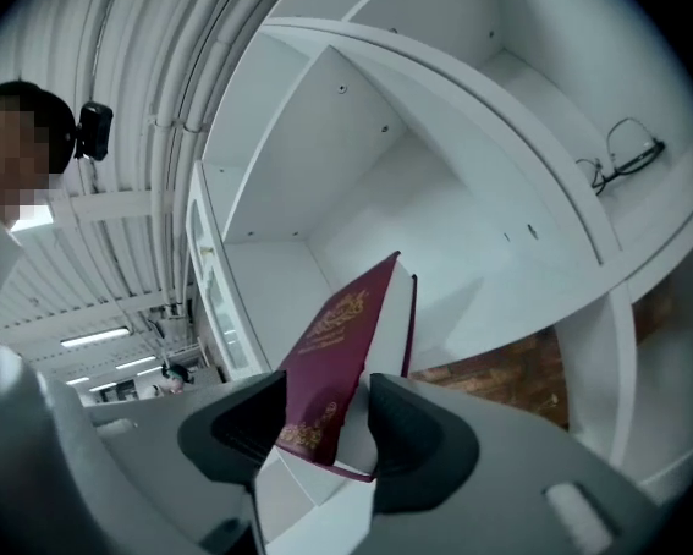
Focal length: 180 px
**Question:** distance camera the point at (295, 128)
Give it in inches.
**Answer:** 8.3 in

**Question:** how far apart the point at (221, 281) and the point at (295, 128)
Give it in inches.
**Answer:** 11.9 in

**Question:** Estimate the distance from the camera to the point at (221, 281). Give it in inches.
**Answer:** 12.7 in

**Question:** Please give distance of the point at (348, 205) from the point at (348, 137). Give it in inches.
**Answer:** 6.4 in

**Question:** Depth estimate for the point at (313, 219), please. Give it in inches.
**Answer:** 17.5 in

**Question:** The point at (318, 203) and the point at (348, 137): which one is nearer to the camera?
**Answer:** the point at (348, 137)

